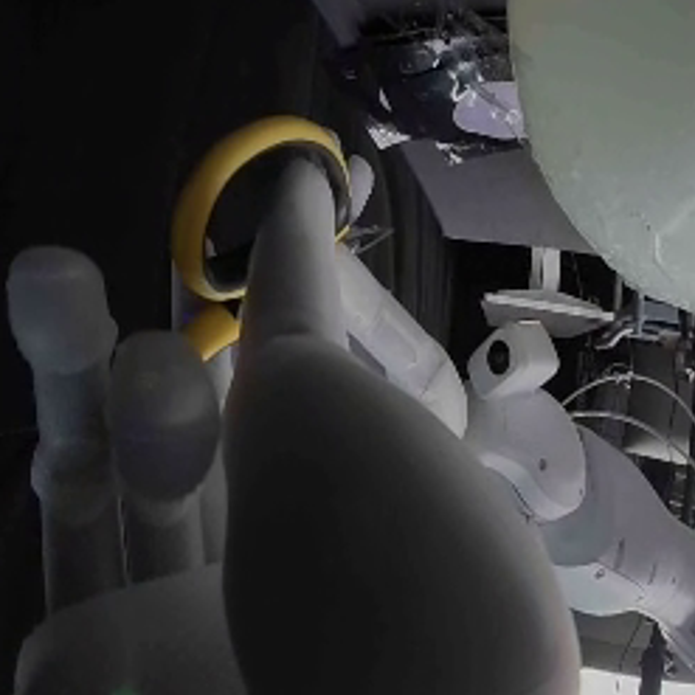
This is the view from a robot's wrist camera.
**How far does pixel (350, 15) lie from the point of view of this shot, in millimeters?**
I'd say 230mm.

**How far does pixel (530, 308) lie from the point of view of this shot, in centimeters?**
157.4cm or so.

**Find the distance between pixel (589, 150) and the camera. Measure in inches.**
It's 3.9in away.

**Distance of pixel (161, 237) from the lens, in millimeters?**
Depth: 497mm.

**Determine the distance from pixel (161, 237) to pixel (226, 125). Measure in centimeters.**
The distance is about 20.0cm.

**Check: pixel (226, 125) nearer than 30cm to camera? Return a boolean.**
False

